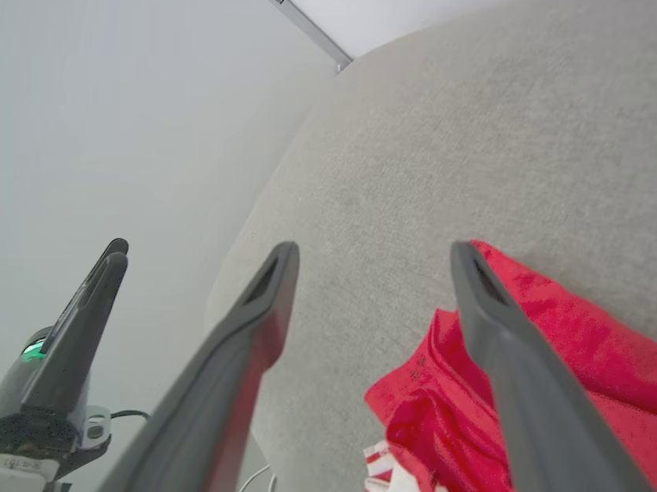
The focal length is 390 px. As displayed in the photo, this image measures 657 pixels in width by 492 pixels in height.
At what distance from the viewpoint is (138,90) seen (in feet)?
2.599

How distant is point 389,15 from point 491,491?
0.807m

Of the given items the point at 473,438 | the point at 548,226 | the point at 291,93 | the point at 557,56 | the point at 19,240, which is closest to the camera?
the point at 473,438

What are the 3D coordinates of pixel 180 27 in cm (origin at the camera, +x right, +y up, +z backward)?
(-30.7, 45.5, -79.7)

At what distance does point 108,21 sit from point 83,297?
2.495ft

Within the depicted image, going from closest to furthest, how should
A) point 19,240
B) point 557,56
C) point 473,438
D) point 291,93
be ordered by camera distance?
point 473,438 < point 557,56 < point 19,240 < point 291,93

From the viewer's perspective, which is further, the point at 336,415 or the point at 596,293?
the point at 336,415

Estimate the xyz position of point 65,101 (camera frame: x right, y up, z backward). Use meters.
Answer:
(-0.495, 0.275, -0.745)

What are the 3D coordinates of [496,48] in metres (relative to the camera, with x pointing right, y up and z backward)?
(0.153, 0.183, -0.326)

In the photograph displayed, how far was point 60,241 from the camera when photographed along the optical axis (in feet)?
2.594

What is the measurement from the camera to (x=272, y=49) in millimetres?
887

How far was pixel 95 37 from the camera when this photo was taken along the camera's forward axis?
2.433 ft

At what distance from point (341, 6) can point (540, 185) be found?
746 millimetres

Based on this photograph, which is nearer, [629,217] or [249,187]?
[629,217]

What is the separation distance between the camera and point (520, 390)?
63mm

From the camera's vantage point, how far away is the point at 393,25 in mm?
749

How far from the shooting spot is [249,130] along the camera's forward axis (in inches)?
35.59

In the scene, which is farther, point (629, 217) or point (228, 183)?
point (228, 183)

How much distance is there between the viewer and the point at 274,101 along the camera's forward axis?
3.008ft

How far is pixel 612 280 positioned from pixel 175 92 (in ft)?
2.843

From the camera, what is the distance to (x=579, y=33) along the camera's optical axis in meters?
0.259

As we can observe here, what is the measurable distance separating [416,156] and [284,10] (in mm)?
735

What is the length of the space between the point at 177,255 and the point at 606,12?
859 mm
